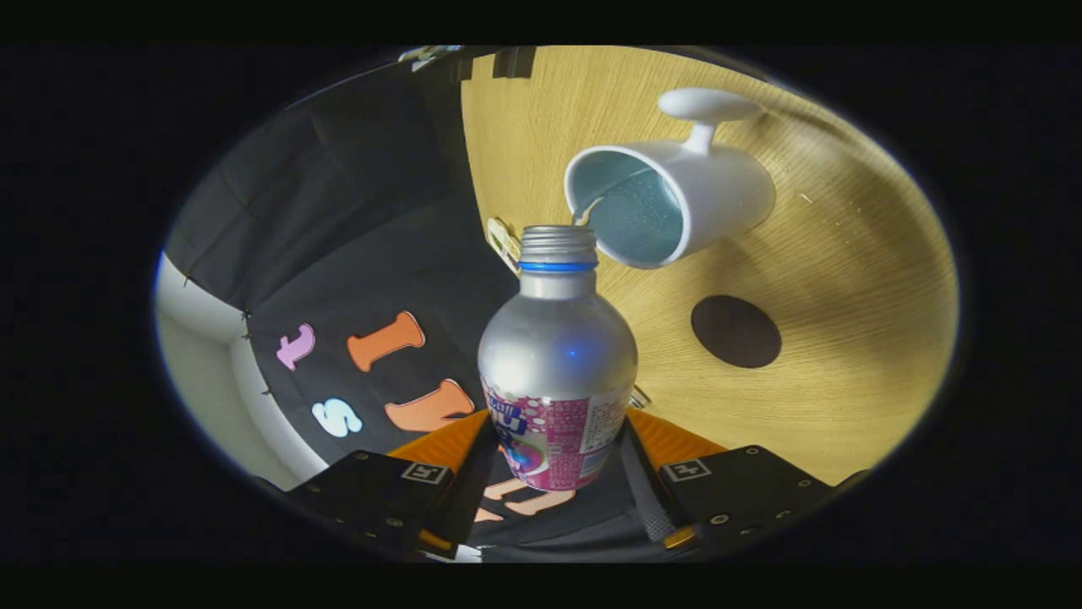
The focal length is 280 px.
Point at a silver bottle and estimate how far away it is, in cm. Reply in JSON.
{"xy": [558, 356], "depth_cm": 8.9}
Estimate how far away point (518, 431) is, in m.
0.104
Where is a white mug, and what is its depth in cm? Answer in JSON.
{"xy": [685, 191], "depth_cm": 6.3}
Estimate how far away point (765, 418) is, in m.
0.182
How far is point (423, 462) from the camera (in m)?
0.084
